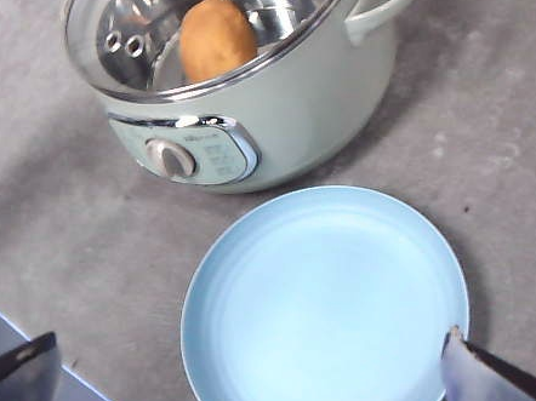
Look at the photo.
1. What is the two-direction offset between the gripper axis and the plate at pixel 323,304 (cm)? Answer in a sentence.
The sideways and vertical offset from the gripper's axis to the plate at pixel 323,304 is 5.1 centimeters to the right and 11.4 centimeters down.
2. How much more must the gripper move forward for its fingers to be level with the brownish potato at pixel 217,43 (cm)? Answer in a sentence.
Measured along the approach axis, the fingertips are short of the brownish potato at pixel 217,43 by 33.5 centimeters.
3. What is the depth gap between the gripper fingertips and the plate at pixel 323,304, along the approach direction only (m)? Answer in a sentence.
The axial distance from the jaws to the plate at pixel 323,304 is 0.238 meters.
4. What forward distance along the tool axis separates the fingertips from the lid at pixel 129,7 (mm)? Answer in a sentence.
Counting only the direction the gripper points, the lid at pixel 129,7 is ahead of the jaw tips by 406 millimeters.
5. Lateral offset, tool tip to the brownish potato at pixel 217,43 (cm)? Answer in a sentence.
To line the gripper up with the brownish potato at pixel 217,43, it needs to move 2.7 centimeters to the left.
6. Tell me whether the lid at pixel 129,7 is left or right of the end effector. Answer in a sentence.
To reach the lid at pixel 129,7, the hand has to go left.
